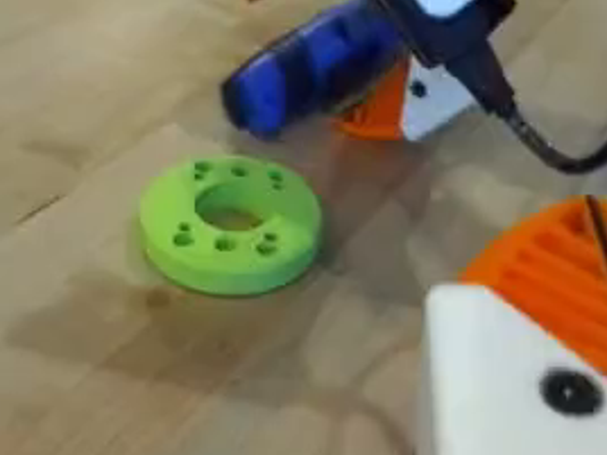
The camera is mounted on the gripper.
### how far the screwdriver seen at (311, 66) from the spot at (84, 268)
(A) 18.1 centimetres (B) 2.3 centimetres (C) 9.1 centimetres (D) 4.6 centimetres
A

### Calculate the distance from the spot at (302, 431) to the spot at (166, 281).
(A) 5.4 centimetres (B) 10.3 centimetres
B

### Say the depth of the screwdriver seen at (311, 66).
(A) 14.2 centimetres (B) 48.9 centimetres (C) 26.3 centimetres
B

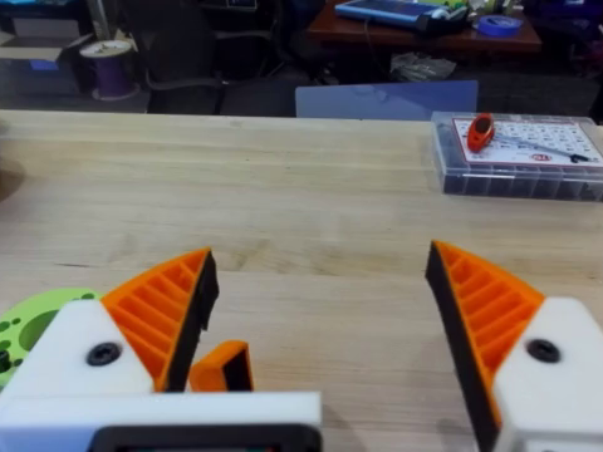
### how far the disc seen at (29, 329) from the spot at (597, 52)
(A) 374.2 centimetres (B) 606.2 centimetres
A

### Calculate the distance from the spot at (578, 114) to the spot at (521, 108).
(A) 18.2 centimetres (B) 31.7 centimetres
B

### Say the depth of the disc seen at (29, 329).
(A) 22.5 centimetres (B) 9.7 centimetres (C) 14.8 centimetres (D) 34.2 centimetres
D

